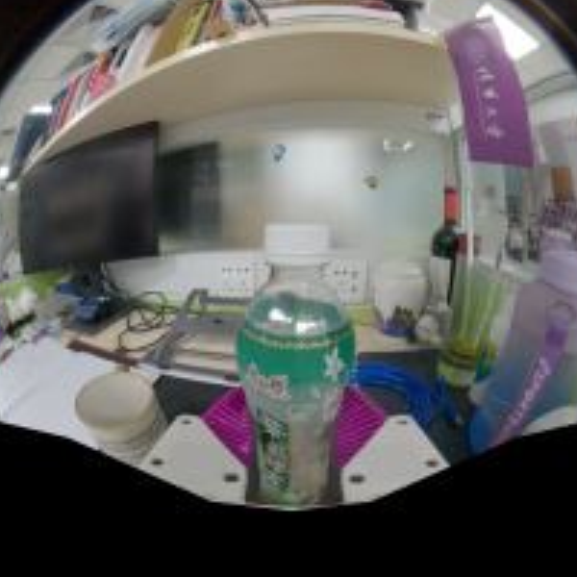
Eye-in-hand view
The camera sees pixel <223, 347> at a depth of 42 cm.
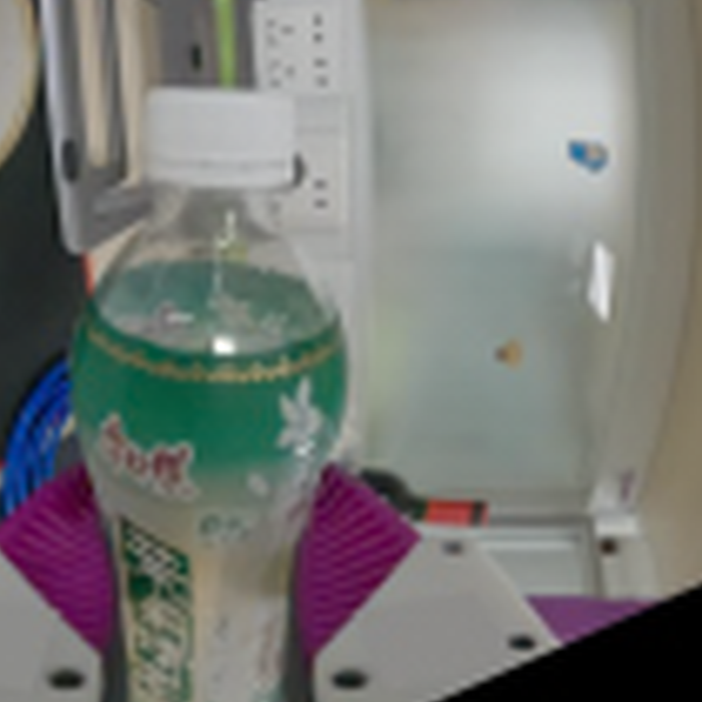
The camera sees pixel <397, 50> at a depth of 48 cm.
